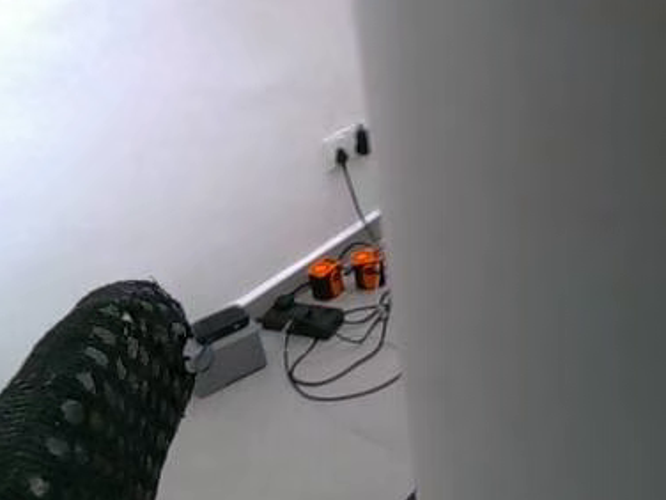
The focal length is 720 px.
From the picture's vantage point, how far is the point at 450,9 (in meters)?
0.086

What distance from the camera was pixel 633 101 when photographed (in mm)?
79

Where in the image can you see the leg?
[633,261]

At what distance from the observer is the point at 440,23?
87 millimetres

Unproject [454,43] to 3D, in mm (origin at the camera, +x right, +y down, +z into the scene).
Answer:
(15, -25, 87)

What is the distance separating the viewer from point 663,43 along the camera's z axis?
76 millimetres

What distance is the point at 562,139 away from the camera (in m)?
0.083

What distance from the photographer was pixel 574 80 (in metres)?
0.081

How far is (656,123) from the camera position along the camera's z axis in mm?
79

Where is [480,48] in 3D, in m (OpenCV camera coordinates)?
(0.018, -0.024, 0.085)

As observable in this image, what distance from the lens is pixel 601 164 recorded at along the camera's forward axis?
0.082m
